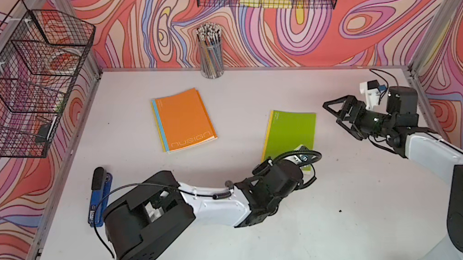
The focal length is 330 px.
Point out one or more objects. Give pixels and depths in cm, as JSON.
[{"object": "metal pen cup", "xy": [211, 44], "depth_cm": 109.0}]
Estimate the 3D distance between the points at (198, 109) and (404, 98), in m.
0.605
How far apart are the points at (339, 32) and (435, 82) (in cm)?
37.3
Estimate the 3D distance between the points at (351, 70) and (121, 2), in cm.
84.1
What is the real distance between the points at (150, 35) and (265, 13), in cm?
40.4
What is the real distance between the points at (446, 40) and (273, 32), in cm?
56.1
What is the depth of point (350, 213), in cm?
89.2
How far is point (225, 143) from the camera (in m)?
1.009
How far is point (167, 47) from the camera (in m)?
1.180
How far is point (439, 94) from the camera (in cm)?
114.1
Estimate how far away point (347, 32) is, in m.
1.161
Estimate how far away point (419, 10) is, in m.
1.086
